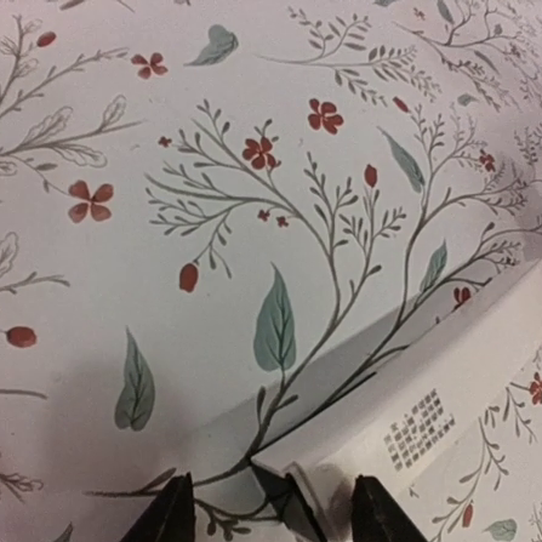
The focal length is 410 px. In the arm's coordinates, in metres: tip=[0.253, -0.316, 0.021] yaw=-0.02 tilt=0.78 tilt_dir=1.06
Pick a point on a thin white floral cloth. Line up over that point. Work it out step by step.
Thin white floral cloth: at (177, 217)
Going straight down, the gripper lands at: (245, 478)
Error right in the image ≈ -0.022 m
Error up in the image ≈ 0.076 m
Image right, in the arm's axes = (cos(yaw), sin(yaw)) = (cos(-0.02), sin(-0.02)) = (1.000, -0.020)
Image up, in the arm's axes = (-sin(yaw), cos(yaw)) = (0.020, 1.000)
Move = error right * image right + error up * image up = -0.022 * (1.000, -0.020) + 0.076 * (0.020, 1.000) = (-0.020, 0.076) m
New position = tip + move = (0.253, -0.316) + (-0.020, 0.076) = (0.233, -0.240) m
Distance to move = sqrt((-0.020)^2 + 0.076^2) = 0.079 m
Lined up already (within 0.02 m)? 0.079 >= 0.02, so no
